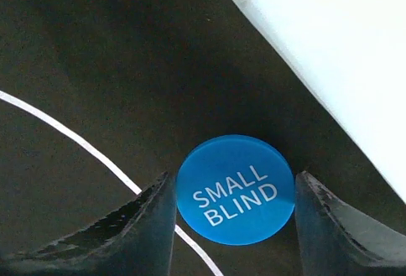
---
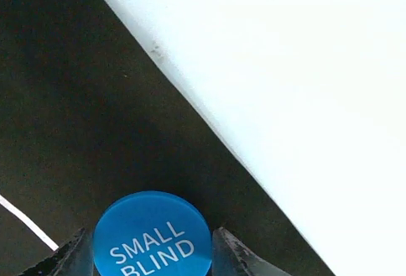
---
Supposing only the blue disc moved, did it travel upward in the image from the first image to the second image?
no
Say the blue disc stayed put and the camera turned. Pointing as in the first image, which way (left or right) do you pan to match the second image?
right
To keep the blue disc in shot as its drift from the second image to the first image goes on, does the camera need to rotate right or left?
right
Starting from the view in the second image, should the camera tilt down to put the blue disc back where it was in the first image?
yes
